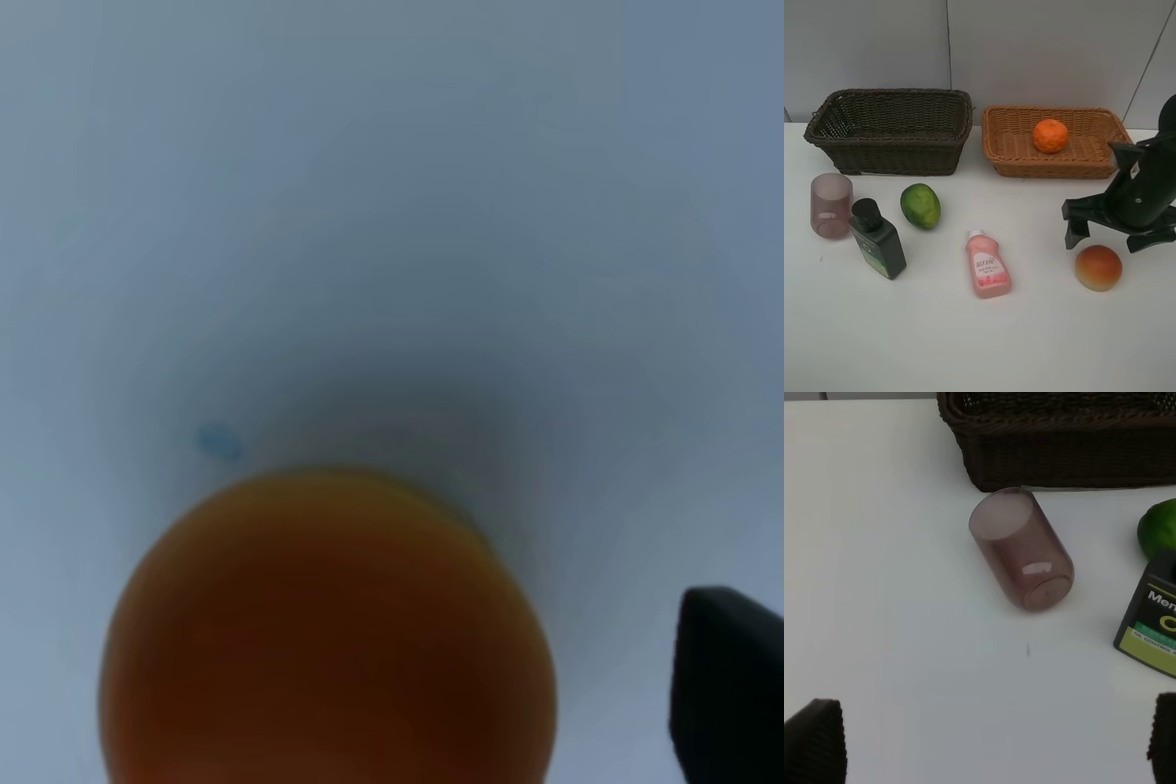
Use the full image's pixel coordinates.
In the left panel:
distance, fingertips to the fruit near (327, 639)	12 millimeters
